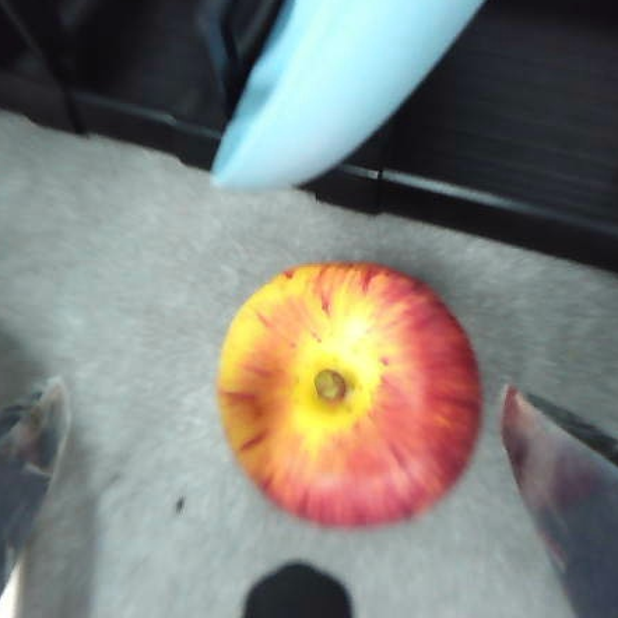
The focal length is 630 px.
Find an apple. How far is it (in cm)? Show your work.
Pixel: (350, 397)
Opposite edges: (349, 263), (349, 526)
Size in the image = 526 - 263 = 263 px
Real size ≈ 6.3 cm
Depth = focal length × real size / size in the image = 630 × 6.3 / 263 = 15.1 cm
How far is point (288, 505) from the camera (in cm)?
14.8
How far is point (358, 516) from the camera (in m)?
0.14
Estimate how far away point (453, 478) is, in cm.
14.4
